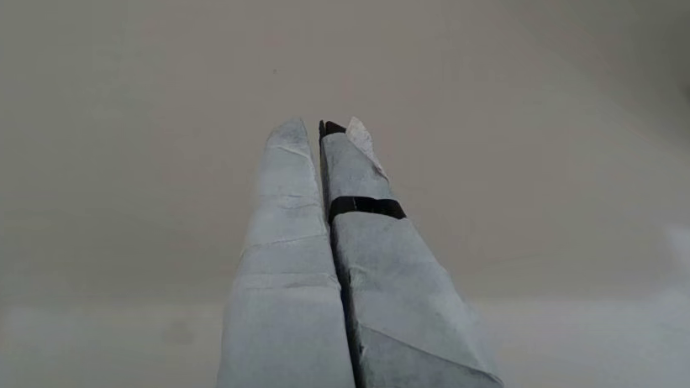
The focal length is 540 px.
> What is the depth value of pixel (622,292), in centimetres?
19.6 cm
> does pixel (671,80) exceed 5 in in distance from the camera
yes
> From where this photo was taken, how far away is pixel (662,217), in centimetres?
20.3 cm
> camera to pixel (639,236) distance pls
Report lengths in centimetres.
19.9 cm
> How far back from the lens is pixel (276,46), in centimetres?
21.4 cm
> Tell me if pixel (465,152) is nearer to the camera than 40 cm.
yes
